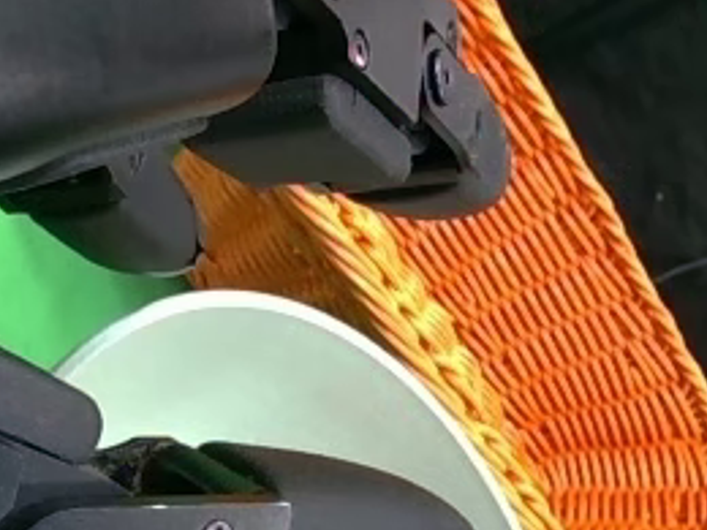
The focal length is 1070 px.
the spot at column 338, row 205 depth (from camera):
30.1 centimetres
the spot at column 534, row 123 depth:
45.6 centimetres
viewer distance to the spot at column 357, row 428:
26.0 centimetres
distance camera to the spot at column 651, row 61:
88.4 centimetres
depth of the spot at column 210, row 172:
33.0 centimetres
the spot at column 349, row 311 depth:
31.4 centimetres
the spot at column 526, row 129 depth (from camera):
45.5 centimetres
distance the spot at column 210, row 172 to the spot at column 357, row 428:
10.7 centimetres
